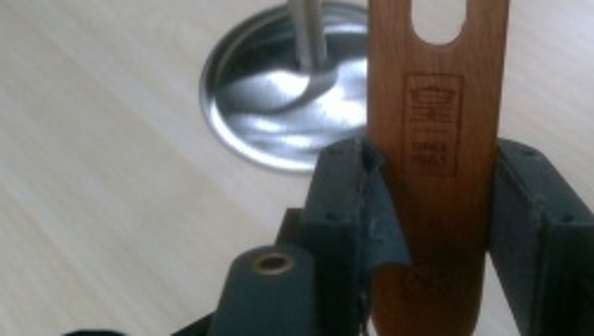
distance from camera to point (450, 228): 9.3 centimeters.
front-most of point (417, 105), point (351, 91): Point (417, 105).
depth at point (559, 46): 34.0 centimeters.
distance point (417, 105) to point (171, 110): 27.1 centimeters.
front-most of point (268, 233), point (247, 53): Point (268, 233).
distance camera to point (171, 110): 34.0 centimeters.
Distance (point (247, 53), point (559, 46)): 22.0 centimeters.
